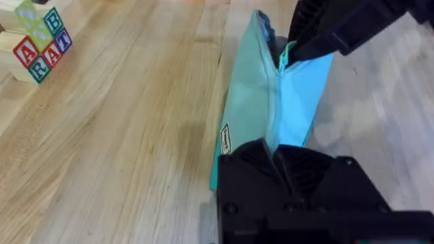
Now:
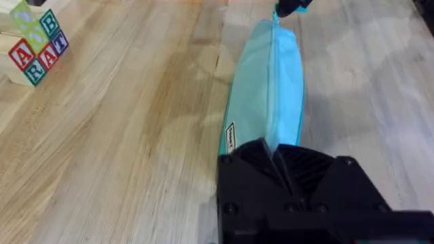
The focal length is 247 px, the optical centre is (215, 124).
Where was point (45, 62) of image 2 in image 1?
[49, 59]
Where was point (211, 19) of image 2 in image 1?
[213, 17]
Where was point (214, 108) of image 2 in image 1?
[216, 107]
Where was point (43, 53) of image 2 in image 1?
[46, 51]
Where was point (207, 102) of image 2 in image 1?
[209, 100]
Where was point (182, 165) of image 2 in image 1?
[184, 162]
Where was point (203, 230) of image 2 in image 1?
[204, 226]
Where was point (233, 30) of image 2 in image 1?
[235, 29]
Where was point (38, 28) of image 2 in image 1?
[43, 26]
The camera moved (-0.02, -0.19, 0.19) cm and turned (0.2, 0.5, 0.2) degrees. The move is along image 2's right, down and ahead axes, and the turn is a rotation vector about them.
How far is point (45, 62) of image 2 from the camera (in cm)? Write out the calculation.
Match in image 1: (49, 59)
Lens distortion: small
Corrected for the turn = (49, 59) rotated by (-0.2, -0.5, -0.2) degrees = (46, 60)
Shift in y = 60 − 62 = -2 px, too small to triangulate
Estimated depth ≈ 33.7 cm
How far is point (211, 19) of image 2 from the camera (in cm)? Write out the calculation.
Match in image 1: (213, 17)
Lens distortion: small
Corrected for the turn = (213, 17) rotated by (-0.2, -0.5, -0.2) degrees = (210, 18)
Shift in x = 210 − 211 = -1 px, too small to triangulate
Estimated depth ≈ 43.4 cm
